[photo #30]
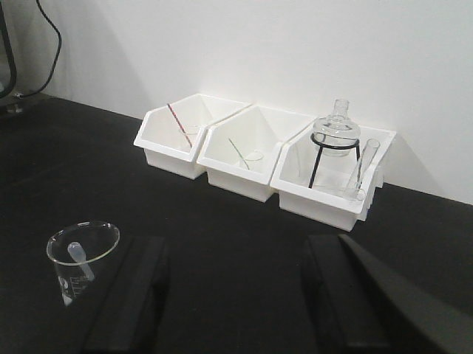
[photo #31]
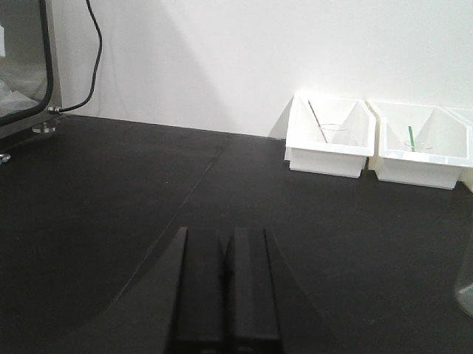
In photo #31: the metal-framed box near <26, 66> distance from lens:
0.749 m.
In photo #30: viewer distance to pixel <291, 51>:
0.751 m.
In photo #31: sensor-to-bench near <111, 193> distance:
0.562 m.
